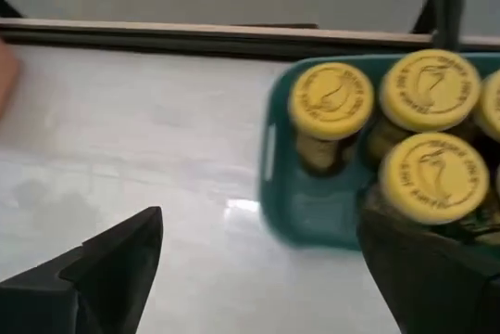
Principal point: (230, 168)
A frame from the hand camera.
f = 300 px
> in camera coordinates (x right, y down, z forward), what is the position of the yellow-lidded jar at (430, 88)? use centimeters.
(11.5, -4.6, 17.3)
> How far and in which direction is the yellow lid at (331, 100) from the gripper's fingertips? Give it as x, y, z in centimeters using camera axes x right, y down, z forward.
(5.1, -6.1, 7.8)
